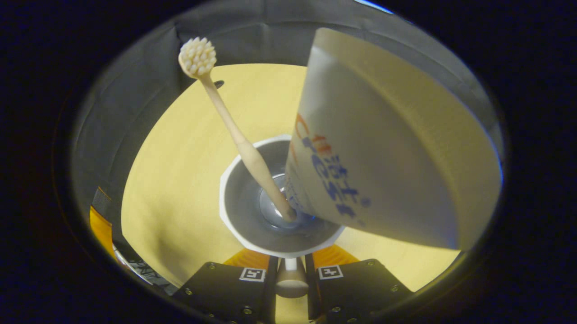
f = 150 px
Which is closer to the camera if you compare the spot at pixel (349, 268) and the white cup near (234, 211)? the spot at pixel (349, 268)
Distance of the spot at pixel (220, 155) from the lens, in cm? about 25.2 centimeters
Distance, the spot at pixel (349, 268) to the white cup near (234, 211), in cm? about 8.9 centimeters
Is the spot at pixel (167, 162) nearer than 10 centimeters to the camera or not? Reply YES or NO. NO
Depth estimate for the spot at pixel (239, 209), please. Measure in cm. about 10.3 centimeters
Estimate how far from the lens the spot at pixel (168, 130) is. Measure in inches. about 11.5 inches
